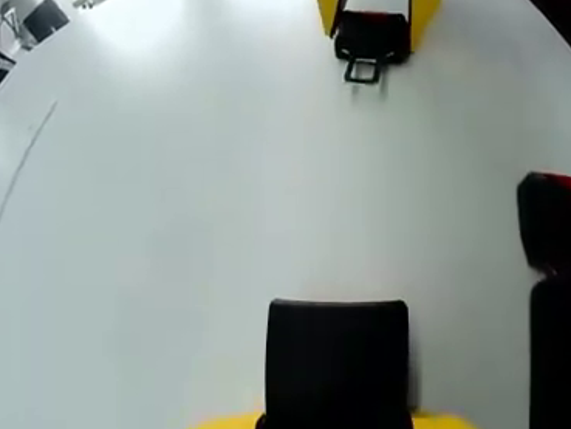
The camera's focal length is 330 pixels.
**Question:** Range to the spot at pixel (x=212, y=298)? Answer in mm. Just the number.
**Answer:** 163

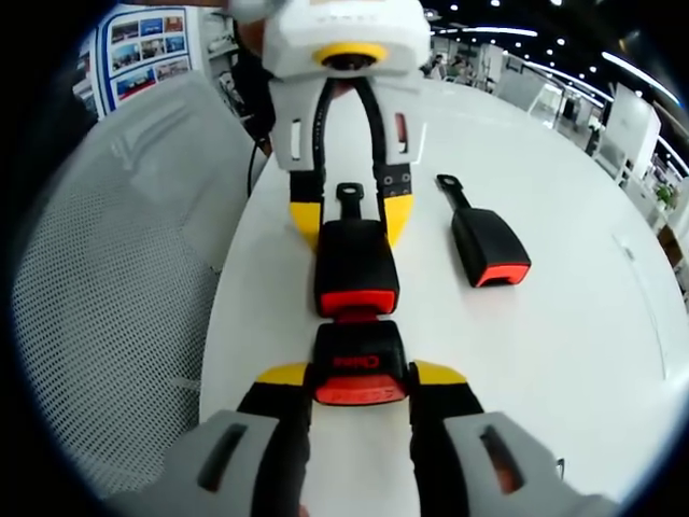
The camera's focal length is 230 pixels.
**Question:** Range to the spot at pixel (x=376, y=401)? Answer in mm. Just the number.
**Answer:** 101

